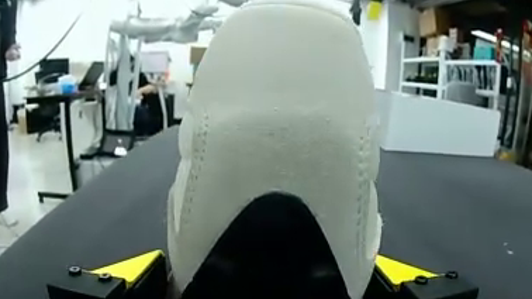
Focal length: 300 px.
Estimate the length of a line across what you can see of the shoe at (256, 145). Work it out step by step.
True span ≈ 5.7 cm
Edges: (179, 136), (377, 161)
Apparent span = √((377 − 179)² + (161 − 136)²) = 200 px
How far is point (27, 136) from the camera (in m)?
3.551
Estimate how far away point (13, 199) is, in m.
1.619
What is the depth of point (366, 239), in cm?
8.1
